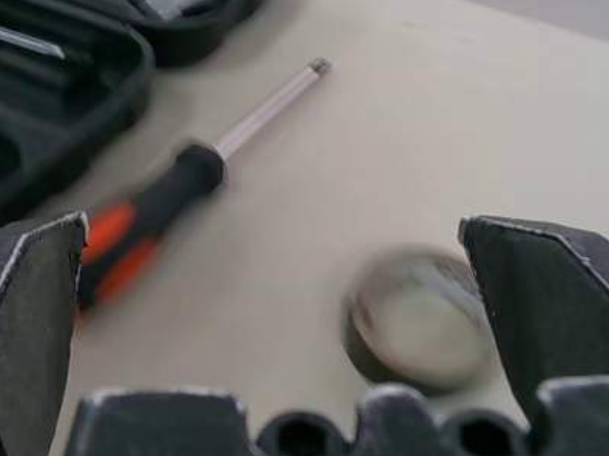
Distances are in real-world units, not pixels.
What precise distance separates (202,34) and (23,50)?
0.273 feet

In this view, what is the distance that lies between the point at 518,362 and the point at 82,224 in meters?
0.073

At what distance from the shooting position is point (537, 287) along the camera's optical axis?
3.39 inches

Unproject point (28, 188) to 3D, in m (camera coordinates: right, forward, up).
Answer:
(-0.096, 0.204, 0.014)

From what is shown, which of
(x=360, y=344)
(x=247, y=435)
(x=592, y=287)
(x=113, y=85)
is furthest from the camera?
(x=113, y=85)

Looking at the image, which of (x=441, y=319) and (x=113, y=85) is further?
(x=113, y=85)

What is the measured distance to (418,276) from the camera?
0.218 m

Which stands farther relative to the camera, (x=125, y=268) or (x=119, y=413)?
(x=125, y=268)

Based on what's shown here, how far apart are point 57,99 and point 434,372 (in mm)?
183

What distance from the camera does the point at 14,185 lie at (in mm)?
199

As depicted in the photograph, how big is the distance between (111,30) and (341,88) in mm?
110

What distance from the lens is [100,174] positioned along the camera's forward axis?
0.241m

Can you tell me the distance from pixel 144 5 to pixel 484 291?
0.241 m

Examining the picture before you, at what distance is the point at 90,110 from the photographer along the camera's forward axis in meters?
0.247

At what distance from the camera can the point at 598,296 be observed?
73 mm

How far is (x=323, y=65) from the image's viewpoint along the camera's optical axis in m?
0.304

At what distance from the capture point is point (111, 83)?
0.845 ft

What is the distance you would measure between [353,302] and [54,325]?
0.138m

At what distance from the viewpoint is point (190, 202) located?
0.221 meters

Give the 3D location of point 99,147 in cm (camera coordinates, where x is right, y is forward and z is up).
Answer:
(-8.0, 23.1, 3.2)

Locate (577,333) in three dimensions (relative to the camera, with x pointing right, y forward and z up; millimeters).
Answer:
(32, 77, -13)

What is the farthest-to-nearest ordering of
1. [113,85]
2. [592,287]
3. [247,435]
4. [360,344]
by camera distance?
[113,85] → [360,344] → [592,287] → [247,435]

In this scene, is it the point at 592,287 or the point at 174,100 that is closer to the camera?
the point at 592,287
